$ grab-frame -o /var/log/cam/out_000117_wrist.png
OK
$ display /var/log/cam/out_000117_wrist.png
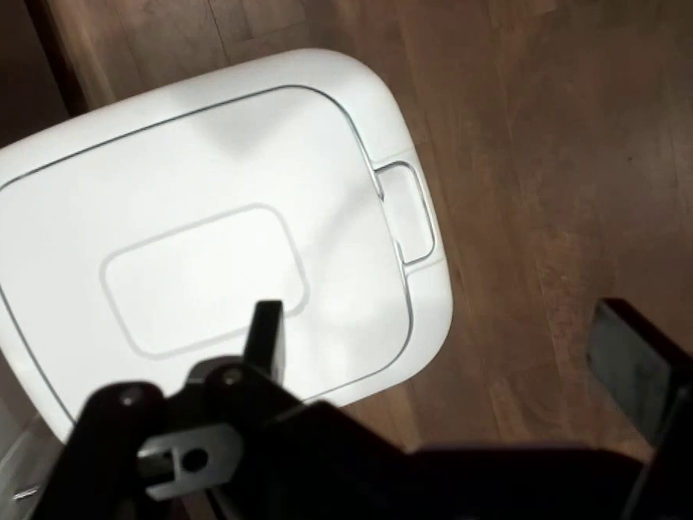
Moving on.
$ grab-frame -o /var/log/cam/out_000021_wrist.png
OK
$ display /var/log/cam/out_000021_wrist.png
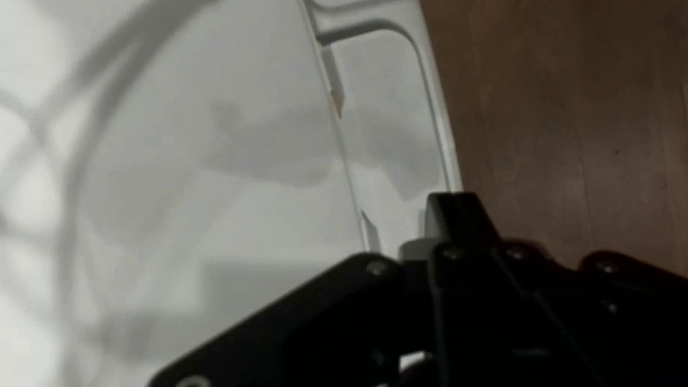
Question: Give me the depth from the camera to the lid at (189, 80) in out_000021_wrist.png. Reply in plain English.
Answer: Measured from the camera, the lid at (189, 80) in out_000021_wrist.png is 17.2 cm away.

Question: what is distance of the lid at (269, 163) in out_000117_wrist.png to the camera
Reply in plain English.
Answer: The lid at (269, 163) in out_000117_wrist.png lies at roughly 46.5 cm from the camera.

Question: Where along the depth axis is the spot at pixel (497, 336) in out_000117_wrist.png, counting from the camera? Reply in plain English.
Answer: The spot at pixel (497, 336) in out_000117_wrist.png appears at a camera distance of 120.4 cm.

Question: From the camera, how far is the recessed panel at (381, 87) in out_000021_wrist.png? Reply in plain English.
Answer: In camera coordinates, the recessed panel at (381, 87) in out_000021_wrist.png has a depth of 19.3 cm.

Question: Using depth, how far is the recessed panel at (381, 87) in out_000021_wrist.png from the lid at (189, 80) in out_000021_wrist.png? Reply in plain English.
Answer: The vector from the recessed panel at (381, 87) in out_000021_wrist.png to the lid at (189, 80) in out_000021_wrist.png has a length of 6.5 cm.

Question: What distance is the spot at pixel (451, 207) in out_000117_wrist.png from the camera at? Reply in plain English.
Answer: Looking through the camera, the spot at pixel (451, 207) in out_000117_wrist.png is about 112.0 cm away.

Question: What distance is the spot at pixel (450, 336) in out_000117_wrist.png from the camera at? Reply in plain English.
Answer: Along the camera's viewing axis, the spot at pixel (450, 336) in out_000117_wrist.png is 119.5 cm out.

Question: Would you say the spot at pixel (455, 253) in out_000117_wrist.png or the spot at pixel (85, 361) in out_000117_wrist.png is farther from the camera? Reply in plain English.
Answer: Out of the spot at pixel (455, 253) in out_000117_wrist.png and the spot at pixel (85, 361) in out_000117_wrist.png, the one further from the camera is the spot at pixel (455, 253) in out_000117_wrist.png.

